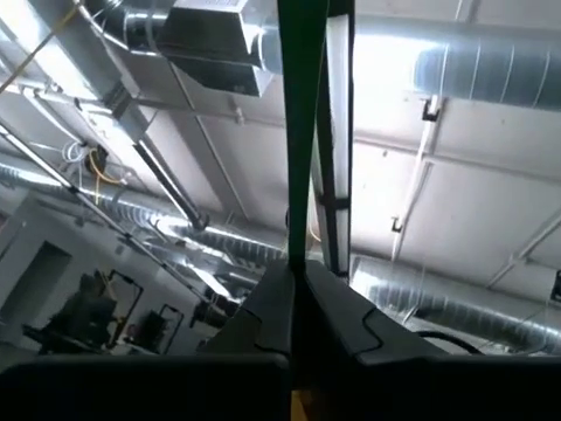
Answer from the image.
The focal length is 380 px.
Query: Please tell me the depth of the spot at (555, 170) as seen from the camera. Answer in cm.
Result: Roughly 221.9 cm from the viewpoint.
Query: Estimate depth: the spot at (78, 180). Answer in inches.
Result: Roughly 154.4 in.
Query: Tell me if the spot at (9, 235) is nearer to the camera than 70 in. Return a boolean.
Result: False
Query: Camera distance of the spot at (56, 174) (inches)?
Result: Approximately 147.9 in.
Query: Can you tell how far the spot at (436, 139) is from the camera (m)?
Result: It's roughly 2.332 m from the lens.
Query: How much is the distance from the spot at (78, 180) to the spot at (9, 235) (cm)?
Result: My estimate is 107.1 cm.
